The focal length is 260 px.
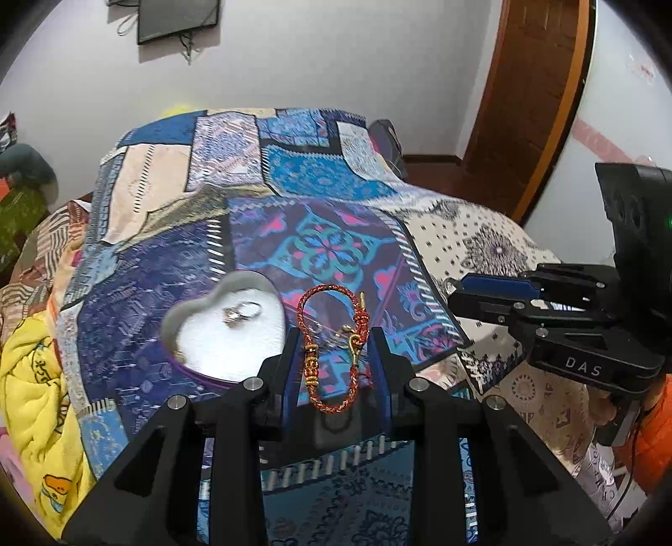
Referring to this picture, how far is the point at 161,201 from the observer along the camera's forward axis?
0.39m

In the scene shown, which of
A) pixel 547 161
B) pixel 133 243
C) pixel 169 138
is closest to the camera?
pixel 133 243

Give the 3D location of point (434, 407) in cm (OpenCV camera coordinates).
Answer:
(2.9, 4.0, 6.5)

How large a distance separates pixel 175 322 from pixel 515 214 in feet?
4.48

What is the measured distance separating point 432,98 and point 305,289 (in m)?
1.88

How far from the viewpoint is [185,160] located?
0.47 meters

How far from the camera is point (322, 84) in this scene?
1162 millimetres

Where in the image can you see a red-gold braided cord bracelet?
(332, 349)

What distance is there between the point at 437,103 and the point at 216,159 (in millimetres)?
1724

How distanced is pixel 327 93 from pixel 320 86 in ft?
0.21

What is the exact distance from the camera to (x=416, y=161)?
1850 mm

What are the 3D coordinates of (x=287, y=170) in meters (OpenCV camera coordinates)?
(-0.109, -0.220, 0.533)

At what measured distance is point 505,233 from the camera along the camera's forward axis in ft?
1.04

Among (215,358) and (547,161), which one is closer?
(215,358)

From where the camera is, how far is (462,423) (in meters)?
0.06

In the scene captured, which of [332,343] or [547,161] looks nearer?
[332,343]

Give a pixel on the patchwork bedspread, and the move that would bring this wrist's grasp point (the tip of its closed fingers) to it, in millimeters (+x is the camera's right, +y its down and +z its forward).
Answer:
(336, 248), offset (0, -57, 131)

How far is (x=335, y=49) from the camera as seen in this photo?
3.318 ft

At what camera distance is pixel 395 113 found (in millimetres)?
1469
